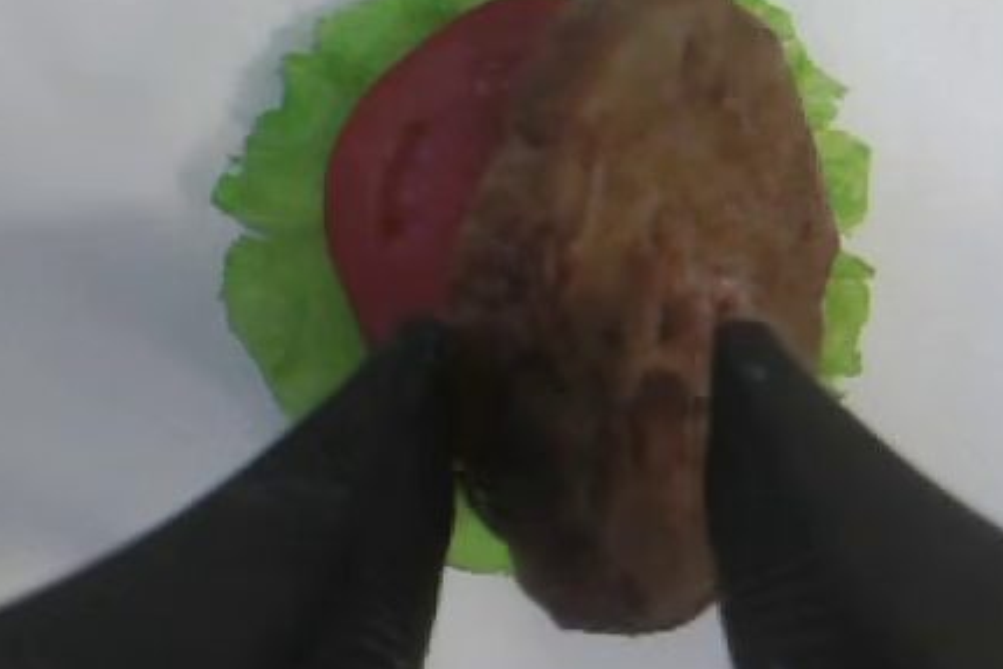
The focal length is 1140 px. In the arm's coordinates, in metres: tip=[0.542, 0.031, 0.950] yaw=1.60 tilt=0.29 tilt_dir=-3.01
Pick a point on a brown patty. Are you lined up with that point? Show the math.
Brown patty: pixel (647, 210)
Going straight down, the gripper lands at: (587, 486)
Offset right in the picture: about 0.007 m
Offset up in the picture: about 0.028 m
Picture right, in the arm's axes = (cos(yaw), sin(yaw)) = (cos(1.60), sin(1.60)) = (-0.029, 1.000)
Picture up, in the arm's axes = (-sin(yaw), cos(yaw)) = (-1.000, -0.029)
Move = offset right * picture right + offset up * picture up = 0.007 * (-0.029, 1.000) + 0.028 * (-1.000, -0.029) = (-0.028, 0.006) m
New position = tip + move = (0.542, 0.031) + (-0.028, 0.006) = (0.514, 0.037) m
Distance to move = sqrt((-0.028)^2 + 0.006^2) = 0.029 m
Lined up (within 0.02 m)? 0.029 >= 0.02, so no
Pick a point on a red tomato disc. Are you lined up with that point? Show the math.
Red tomato disc: pixel (409, 157)
Going straight down, the gripper lands at: (587, 486)
Offset right in the picture: about -0.033 m
Offset up in the picture: about 0.028 m
Picture right, in the arm's axes = (cos(yaw), sin(yaw)) = (cos(1.60), sin(1.60)) = (-0.029, 1.000)
Picture up, in the arm's axes = (-sin(yaw), cos(yaw)) = (-1.000, -0.029)
Move = offset right * picture right + offset up * picture up = -0.033 * (-0.029, 1.000) + 0.028 * (-1.000, -0.029) = (-0.027, -0.034) m
New position = tip + move = (0.542, 0.031) + (-0.027, -0.034) = (0.515, -0.003) m
Distance to move = sqrt((-0.027)^2 + (-0.034)^2) = 0.043 m
Lined up (within 0.02 m)? 0.043 >= 0.02, so no
